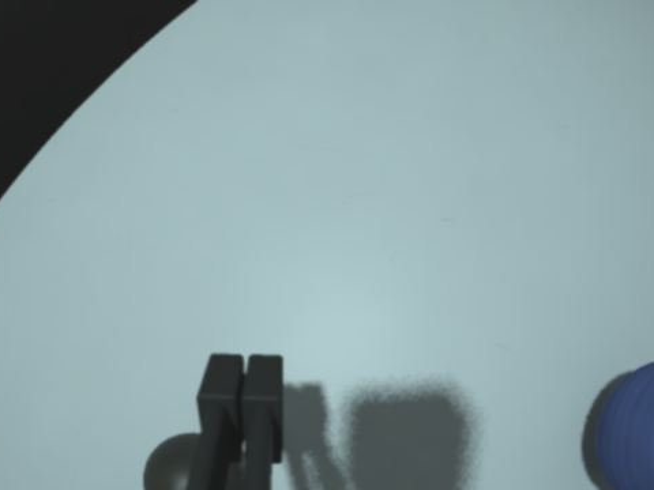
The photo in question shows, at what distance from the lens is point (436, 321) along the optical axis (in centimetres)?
16.2

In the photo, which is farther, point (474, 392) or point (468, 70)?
point (468, 70)

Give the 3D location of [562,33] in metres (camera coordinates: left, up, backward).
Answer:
(-0.160, 0.139, -0.212)

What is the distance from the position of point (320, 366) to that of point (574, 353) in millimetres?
112

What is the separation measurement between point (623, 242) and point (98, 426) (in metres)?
0.271

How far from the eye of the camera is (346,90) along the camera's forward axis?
0.675 ft

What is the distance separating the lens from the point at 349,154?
0.192 metres

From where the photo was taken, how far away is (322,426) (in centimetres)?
15.1

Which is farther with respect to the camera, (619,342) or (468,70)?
(468,70)

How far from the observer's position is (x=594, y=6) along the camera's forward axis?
22.1 centimetres

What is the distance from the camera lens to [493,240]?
17.1 cm

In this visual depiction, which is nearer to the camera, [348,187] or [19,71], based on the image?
[348,187]

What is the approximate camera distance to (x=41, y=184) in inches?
8.20

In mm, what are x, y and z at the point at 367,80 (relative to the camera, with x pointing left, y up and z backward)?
(-23, 89, -207)

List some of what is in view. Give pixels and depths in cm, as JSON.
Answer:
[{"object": "ball", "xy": [176, 464], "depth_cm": 11.5}]

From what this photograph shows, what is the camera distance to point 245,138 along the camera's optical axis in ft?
0.660

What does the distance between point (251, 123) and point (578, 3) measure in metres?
0.259

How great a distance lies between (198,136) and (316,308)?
11.4cm
